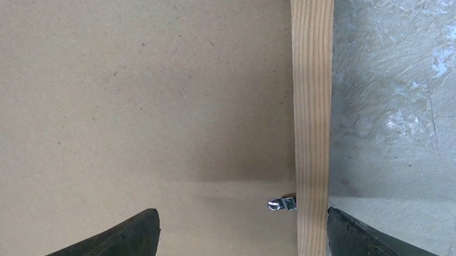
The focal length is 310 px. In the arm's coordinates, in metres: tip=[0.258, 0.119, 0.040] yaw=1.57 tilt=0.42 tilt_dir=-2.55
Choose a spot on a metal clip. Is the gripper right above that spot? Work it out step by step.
Metal clip: pixel (285, 202)
Where the gripper would land: (254, 188)
Error right in the picture ≈ 0.018 m
Error up in the picture ≈ -0.005 m
Picture right, in the arm's axes = (cos(yaw), sin(yaw)) = (cos(1.57), sin(1.57)) = (0.001, 1.000)
Picture up, in the arm's axes = (-sin(yaw), cos(yaw)) = (-1.000, 0.001)
Move = error right * picture right + error up * picture up = 0.018 * (0.001, 1.000) + (-0.005) * (-1.000, 0.001) = (0.005, 0.018) m
Goal = tip + move = (0.258, 0.119) + (0.005, 0.018) = (0.263, 0.137) m
Length of the move = sqrt(0.005^2 + 0.018^2) = 0.019 m
Lined up (within 0.02 m)? 0.019 < 0.02, so yes
